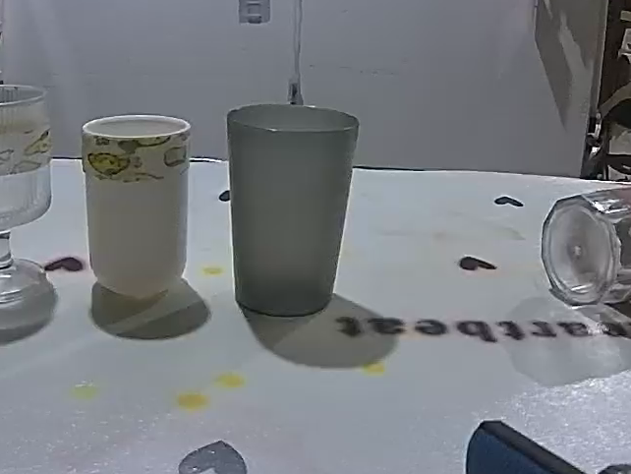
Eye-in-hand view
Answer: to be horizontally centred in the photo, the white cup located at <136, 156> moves right.
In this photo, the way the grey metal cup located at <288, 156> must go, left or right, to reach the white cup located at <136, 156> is left.
